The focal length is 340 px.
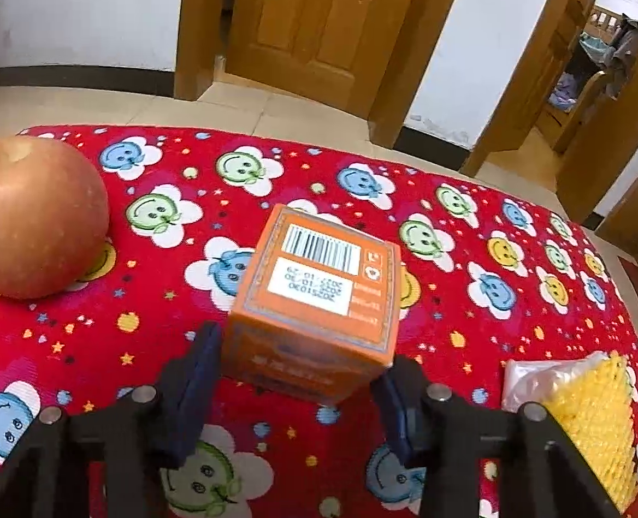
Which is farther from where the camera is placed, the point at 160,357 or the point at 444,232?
the point at 444,232

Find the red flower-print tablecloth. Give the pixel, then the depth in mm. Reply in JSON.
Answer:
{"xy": [464, 319], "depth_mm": 160}

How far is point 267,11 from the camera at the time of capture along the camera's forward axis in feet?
4.023

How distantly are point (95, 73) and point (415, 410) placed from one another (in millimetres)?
1741

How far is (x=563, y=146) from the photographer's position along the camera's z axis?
2.266 m

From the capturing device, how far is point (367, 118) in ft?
4.884

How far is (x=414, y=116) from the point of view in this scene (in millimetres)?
1275

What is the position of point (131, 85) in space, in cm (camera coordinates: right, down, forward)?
(-83.8, -78.1, 119.4)

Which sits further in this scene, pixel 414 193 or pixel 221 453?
pixel 414 193

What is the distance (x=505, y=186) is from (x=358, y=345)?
176.3 centimetres

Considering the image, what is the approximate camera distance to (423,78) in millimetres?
1139

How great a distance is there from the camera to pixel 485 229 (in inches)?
8.57

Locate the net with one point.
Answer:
(600,422)

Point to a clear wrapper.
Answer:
(535, 379)

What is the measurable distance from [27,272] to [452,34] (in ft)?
4.481

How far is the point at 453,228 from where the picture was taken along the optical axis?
206 mm

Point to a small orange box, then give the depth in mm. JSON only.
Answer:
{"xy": [315, 296], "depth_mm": 87}

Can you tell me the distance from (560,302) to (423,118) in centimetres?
127.3

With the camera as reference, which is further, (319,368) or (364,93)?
(364,93)

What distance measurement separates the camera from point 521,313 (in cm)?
17.6

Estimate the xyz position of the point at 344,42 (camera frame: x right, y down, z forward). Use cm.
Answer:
(13.0, -95.1, 126.3)

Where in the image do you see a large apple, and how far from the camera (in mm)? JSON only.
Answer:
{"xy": [26, 218], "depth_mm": 81}
